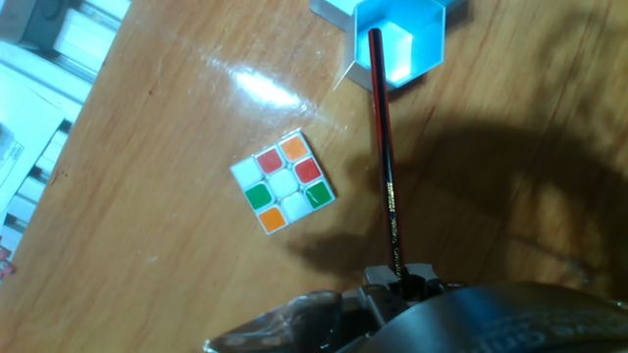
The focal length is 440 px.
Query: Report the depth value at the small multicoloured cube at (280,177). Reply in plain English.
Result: Looks like 30.6 cm.
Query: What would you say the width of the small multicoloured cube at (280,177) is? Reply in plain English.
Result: roughly 5.4 cm
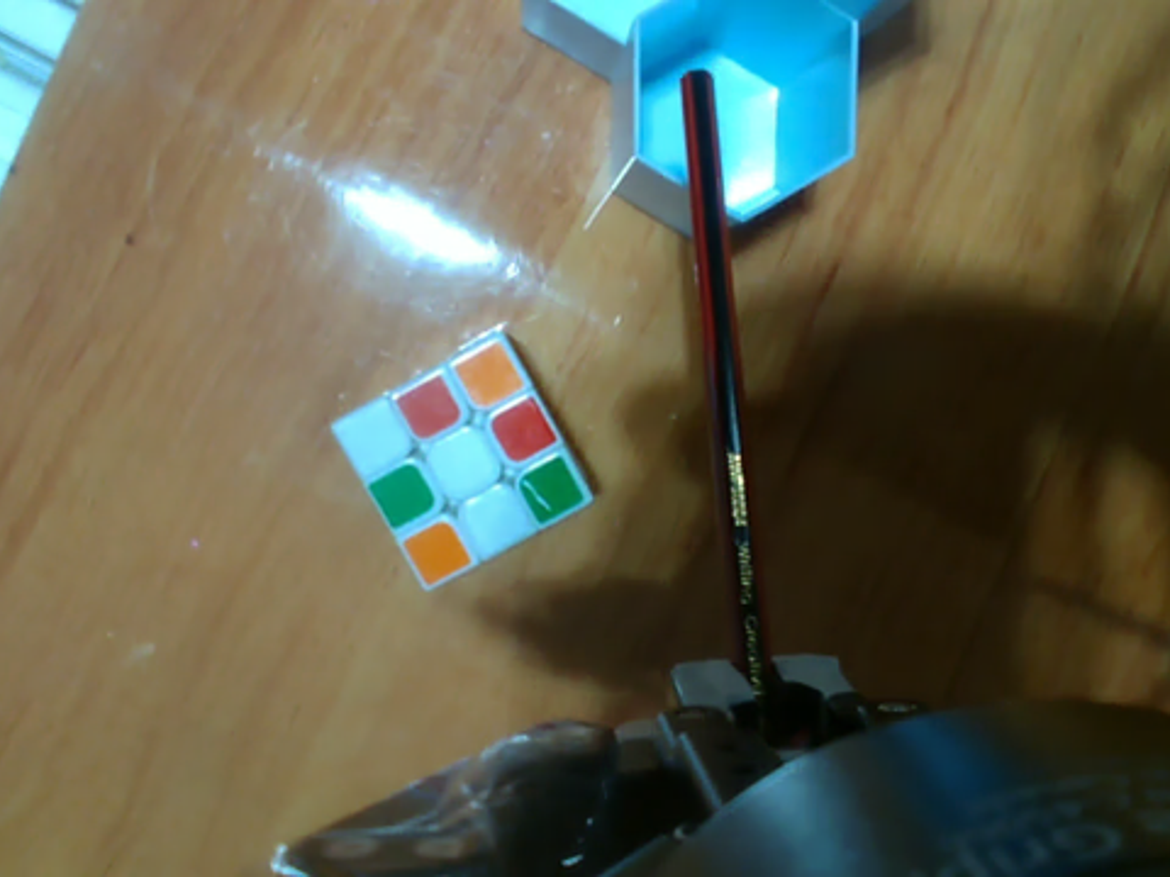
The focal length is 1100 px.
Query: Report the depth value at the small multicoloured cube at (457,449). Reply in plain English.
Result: Looks like 30.6 cm.
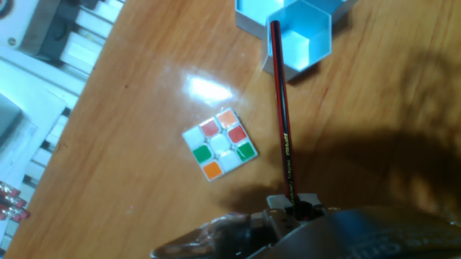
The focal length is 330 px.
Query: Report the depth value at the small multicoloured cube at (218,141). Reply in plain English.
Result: Looks like 31.2 cm.
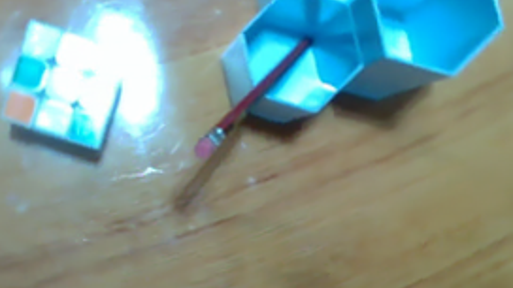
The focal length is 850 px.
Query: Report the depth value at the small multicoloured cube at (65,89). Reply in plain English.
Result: Looks like 44.7 cm.
